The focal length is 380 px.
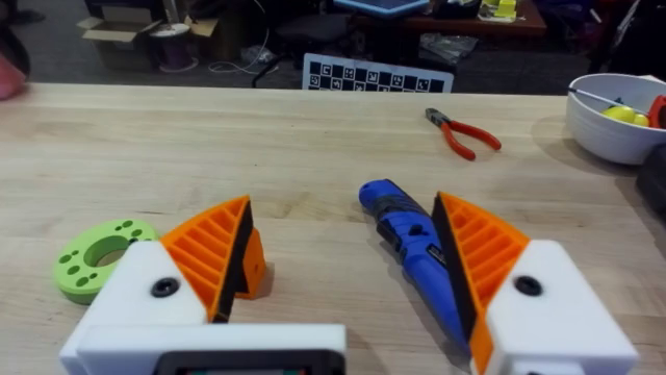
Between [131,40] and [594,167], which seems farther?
[131,40]

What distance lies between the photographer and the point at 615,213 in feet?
1.346

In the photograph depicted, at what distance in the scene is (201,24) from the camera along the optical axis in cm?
303.6

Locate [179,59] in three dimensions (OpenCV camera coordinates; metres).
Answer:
(-1.271, -0.981, 3.055)

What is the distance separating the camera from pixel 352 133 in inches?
21.24

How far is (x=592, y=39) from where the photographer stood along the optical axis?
326.4 centimetres

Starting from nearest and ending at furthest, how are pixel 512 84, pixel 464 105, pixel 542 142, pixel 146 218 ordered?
pixel 146 218, pixel 542 142, pixel 464 105, pixel 512 84

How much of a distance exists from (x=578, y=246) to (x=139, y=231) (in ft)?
1.407

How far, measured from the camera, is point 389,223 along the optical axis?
357 millimetres

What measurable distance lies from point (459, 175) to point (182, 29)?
10.185 ft

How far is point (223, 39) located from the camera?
10.096ft

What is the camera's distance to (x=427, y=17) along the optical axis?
1.320 m

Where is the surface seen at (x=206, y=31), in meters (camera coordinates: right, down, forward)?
(-1.015, -1.163, 2.943)

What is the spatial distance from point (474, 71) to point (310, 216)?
2.852 meters

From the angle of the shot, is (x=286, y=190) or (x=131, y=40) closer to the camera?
(x=286, y=190)

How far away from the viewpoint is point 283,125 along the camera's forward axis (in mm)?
560

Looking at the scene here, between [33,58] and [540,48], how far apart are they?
4318mm

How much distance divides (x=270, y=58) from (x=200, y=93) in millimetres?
2693

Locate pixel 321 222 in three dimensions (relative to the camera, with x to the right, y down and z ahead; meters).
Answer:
(-0.018, 0.043, 0.403)

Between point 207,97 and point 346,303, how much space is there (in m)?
0.453

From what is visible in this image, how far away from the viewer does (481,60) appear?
306.8 cm

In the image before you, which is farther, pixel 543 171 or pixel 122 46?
pixel 122 46

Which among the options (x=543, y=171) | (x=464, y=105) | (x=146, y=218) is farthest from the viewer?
(x=464, y=105)
